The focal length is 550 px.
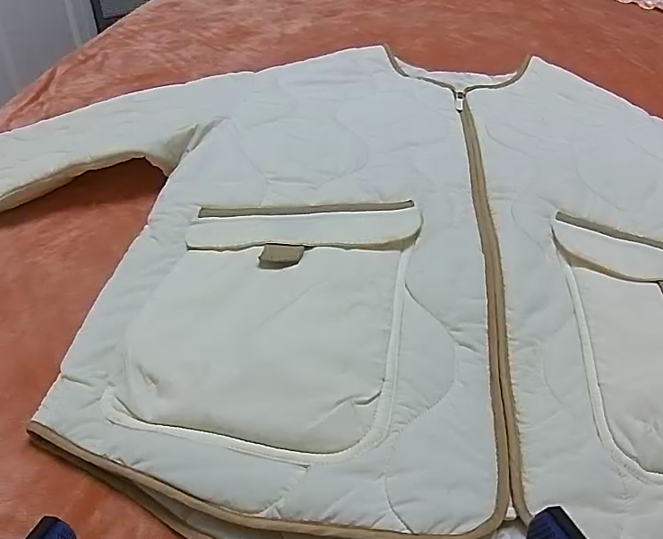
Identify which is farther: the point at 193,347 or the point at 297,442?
the point at 193,347

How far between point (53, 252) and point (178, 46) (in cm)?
49.5

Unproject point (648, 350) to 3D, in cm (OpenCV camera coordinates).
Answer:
(18.7, 4.0, 28.5)

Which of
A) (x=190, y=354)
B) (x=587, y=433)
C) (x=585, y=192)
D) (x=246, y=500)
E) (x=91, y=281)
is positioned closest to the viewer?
(x=246, y=500)

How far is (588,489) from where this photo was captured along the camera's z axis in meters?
0.22

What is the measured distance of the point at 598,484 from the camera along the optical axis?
0.22 metres

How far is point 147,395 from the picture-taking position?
0.27 metres

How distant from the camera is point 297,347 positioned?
28.8 centimetres

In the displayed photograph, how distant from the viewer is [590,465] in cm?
23.2

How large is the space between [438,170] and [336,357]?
21.9 cm

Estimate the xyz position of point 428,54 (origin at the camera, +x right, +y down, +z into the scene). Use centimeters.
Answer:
(13.5, -30.0, 71.9)

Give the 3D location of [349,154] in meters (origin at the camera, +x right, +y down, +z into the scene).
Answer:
(0.016, -0.096, 0.454)

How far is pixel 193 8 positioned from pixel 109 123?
574 millimetres

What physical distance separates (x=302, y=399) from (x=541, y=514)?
0.565 feet

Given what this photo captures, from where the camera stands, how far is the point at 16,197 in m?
0.43

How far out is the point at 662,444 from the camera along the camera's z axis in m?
0.24

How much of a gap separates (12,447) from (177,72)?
556 mm

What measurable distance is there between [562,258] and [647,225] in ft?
0.32

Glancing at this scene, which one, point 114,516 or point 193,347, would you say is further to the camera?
point 193,347

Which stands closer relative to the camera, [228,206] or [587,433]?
[587,433]

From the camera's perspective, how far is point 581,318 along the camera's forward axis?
0.31 m

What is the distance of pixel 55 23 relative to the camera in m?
1.55

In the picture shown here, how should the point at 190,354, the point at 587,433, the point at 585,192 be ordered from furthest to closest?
1. the point at 585,192
2. the point at 190,354
3. the point at 587,433
